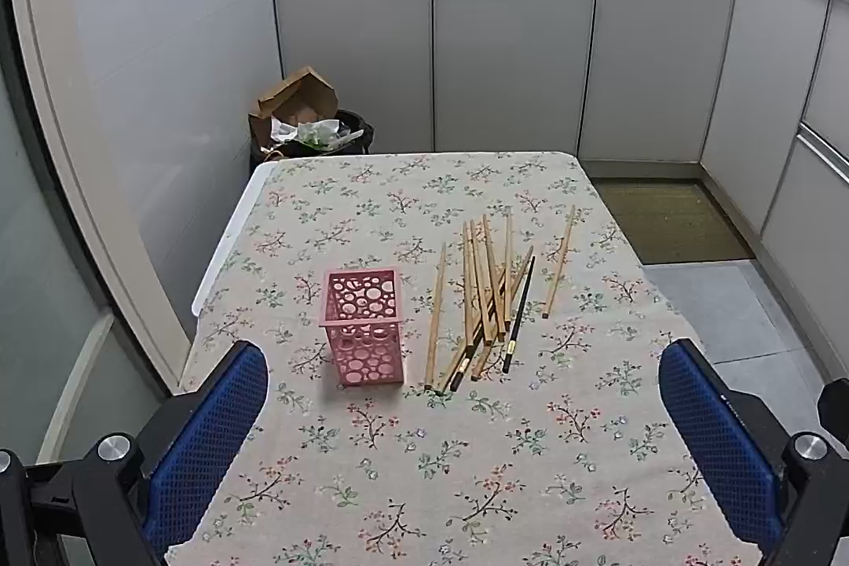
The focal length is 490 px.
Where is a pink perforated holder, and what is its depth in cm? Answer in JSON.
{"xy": [362, 328], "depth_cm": 43.3}
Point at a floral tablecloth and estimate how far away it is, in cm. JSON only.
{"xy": [466, 524], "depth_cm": 35.3}
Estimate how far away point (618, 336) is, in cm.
53.5
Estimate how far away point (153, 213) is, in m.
0.63
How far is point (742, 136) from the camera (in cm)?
111.9
